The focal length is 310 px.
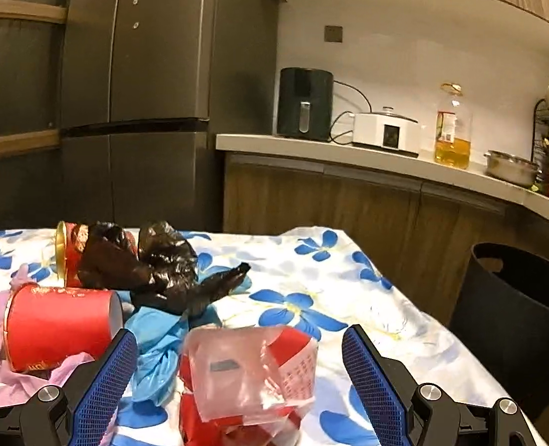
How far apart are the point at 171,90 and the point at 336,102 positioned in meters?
0.784

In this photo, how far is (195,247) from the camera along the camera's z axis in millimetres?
425

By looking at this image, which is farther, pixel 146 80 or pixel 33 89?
pixel 33 89

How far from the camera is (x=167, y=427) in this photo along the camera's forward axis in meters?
0.148

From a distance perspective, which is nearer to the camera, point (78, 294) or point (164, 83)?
point (78, 294)

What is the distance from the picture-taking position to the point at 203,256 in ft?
1.289

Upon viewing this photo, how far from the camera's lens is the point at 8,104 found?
0.805m

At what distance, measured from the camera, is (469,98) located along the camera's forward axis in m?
1.109

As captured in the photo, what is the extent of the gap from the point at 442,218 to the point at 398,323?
2.031 feet

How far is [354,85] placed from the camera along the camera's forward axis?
1.263 m

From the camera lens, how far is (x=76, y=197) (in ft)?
3.436

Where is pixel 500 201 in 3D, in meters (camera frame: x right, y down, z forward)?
(0.673, -0.083, 0.720)

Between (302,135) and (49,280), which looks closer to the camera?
(49,280)

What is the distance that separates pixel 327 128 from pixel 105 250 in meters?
1.116

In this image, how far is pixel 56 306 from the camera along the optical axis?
16.0 cm

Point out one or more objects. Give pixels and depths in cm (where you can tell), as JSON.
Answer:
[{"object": "black bin", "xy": [529, 314]}, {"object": "kitchen counter", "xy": [369, 152], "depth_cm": 80.1}, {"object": "red can", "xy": [71, 252], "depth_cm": 23.7}, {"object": "black bag", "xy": [163, 264]}, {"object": "grey fridge", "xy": [143, 84], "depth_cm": 82.0}, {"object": "blue glove", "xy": [158, 354], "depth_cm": 17.6}]

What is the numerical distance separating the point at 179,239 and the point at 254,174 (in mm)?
706

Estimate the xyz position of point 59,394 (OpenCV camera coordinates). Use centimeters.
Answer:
(-5.7, 4.5, 5.7)
